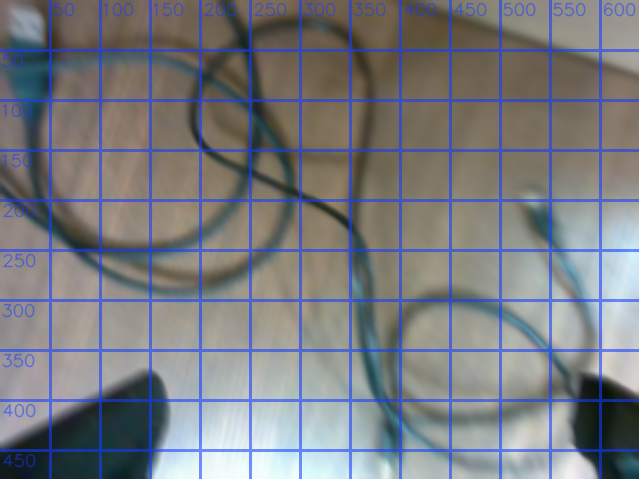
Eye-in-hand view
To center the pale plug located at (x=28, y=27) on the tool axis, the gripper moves 6.6 in left and 3.1 in up.
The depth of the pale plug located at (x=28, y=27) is 8.1 in.
